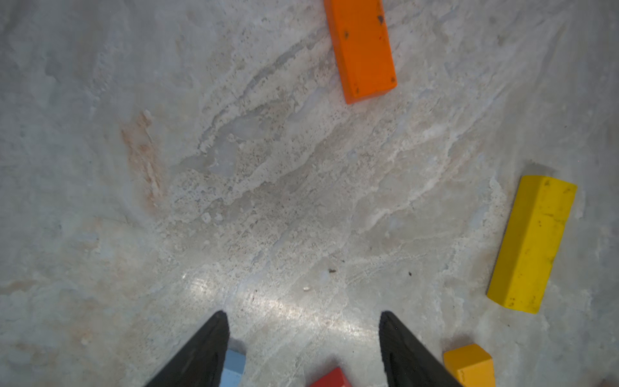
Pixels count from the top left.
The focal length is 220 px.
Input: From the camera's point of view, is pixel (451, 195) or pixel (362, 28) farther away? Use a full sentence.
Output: Comparing pixel (362, 28) with pixel (451, 195), the object at greater depth is pixel (451, 195).
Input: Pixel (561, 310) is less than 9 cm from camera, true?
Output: No.
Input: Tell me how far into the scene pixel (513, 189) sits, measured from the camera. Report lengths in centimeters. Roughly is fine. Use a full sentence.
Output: The camera is separated from pixel (513, 189) by 16 cm.
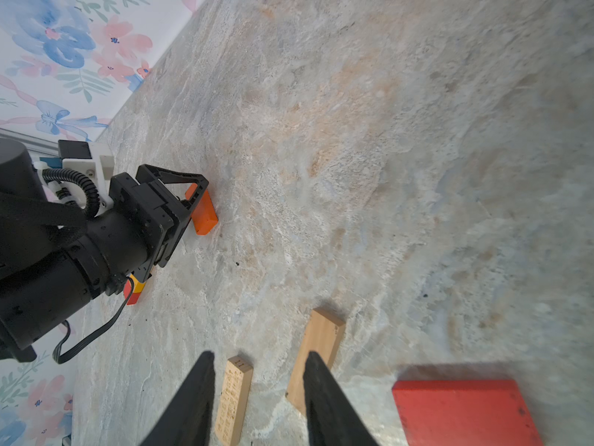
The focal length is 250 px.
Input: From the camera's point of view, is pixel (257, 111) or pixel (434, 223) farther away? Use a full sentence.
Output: Comparing pixel (434, 223) with pixel (257, 111), the object at greater depth is pixel (257, 111).
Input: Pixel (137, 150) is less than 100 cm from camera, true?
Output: Yes.
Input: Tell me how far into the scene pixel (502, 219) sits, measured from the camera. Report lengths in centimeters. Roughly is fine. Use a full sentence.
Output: The camera is separated from pixel (502, 219) by 16 cm.
